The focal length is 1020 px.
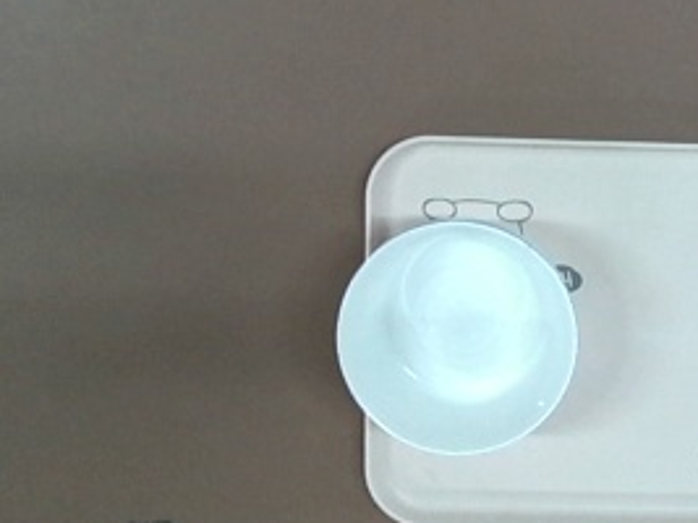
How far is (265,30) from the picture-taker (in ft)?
1.80

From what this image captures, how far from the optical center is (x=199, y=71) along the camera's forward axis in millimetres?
560

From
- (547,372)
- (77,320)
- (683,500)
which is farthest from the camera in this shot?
(77,320)

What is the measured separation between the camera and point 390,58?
0.54 metres

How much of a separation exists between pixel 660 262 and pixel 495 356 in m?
0.10

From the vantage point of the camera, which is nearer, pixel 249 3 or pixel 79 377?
pixel 249 3

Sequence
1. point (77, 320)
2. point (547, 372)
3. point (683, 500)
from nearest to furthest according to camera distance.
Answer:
point (547, 372) → point (683, 500) → point (77, 320)

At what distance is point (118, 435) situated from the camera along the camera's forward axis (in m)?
0.61

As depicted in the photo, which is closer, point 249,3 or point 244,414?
point 249,3

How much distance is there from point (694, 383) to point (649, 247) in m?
0.08

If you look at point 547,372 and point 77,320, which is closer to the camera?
point 547,372

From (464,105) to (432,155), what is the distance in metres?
0.03

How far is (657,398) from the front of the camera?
55.4 cm

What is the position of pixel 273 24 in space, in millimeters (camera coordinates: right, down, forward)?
(-39, -126, 547)

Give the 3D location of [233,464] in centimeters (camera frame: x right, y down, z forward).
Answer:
(-6.1, 11.2, 60.6)

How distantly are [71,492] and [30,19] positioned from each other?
26.5 centimetres

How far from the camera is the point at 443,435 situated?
0.53m

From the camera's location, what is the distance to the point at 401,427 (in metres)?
0.53

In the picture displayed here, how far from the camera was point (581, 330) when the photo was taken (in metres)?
0.55

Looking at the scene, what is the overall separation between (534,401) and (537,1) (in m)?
0.21

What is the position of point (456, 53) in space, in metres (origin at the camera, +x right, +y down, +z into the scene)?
(0.057, -0.111, 0.533)

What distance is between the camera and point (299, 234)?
1.870 ft

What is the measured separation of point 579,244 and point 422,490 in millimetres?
166
